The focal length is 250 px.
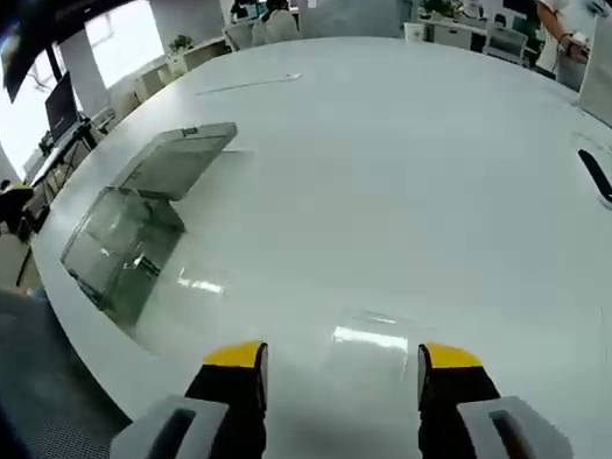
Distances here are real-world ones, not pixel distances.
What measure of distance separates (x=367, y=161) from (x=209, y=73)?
2.643ft

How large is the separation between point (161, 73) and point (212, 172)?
4745mm

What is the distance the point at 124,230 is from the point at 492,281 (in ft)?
1.056

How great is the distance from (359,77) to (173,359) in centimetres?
51.0

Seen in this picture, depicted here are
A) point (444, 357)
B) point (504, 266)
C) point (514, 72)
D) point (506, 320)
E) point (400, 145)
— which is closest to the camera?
point (444, 357)

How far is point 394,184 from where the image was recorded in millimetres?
210

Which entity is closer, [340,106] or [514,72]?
[340,106]

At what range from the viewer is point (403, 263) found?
0.162 metres

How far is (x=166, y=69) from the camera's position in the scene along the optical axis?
3138mm

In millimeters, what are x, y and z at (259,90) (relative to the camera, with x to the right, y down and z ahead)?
(-101, -282, 439)

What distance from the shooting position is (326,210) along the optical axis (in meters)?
0.206

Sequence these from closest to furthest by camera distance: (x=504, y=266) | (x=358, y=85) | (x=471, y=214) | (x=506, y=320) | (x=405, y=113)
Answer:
(x=506, y=320), (x=504, y=266), (x=471, y=214), (x=405, y=113), (x=358, y=85)

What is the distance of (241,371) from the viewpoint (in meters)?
0.076

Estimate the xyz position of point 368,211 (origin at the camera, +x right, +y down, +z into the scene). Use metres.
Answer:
(0.051, -0.015, 0.197)

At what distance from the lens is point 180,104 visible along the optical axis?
21.03 inches

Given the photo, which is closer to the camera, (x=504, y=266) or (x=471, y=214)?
(x=504, y=266)

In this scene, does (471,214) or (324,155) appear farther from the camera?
(324,155)

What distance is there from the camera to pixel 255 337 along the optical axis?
0.151 meters

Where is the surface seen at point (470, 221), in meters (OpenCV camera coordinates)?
(0.135, -0.007, 0.171)

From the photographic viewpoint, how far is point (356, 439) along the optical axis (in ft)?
0.326

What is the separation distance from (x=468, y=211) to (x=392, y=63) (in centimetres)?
47.8

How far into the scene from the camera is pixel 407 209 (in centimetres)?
19.1

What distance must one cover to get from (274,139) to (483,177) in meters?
0.245
